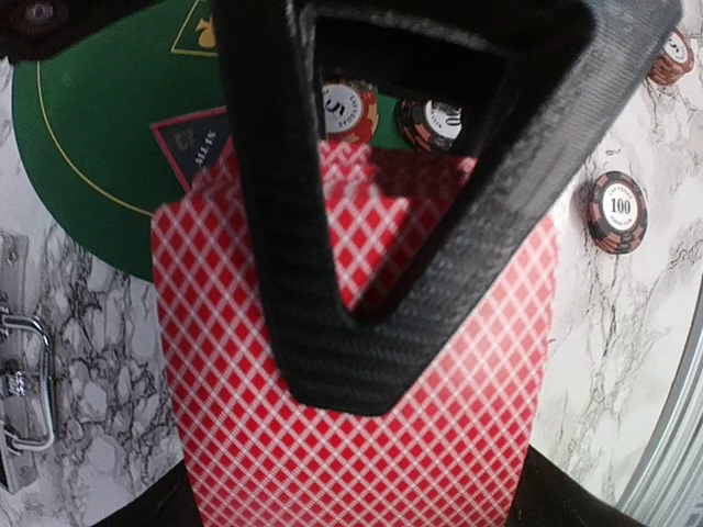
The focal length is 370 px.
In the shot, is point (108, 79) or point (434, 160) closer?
point (434, 160)

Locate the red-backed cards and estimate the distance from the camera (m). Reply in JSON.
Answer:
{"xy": [363, 462], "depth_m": 0.055}

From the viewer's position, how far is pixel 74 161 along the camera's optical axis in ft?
0.61

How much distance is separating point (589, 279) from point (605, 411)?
84 millimetres

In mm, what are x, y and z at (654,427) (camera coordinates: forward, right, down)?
(179, 199, 105)

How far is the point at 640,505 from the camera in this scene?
0.593 feet

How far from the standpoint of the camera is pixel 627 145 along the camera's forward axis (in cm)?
17.5

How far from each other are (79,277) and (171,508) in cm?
19.8

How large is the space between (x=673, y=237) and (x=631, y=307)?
5.8 centimetres

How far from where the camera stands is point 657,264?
0.577 ft

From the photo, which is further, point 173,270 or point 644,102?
point 644,102

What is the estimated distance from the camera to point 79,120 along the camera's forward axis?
0.18 meters

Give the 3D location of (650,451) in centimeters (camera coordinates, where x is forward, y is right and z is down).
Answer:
(17.9, 20.2, 12.5)

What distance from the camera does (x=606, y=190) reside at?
0.16 m

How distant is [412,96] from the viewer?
0.238ft

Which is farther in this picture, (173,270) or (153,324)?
(153,324)

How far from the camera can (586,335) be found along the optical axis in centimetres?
17.9

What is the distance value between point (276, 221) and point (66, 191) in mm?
236
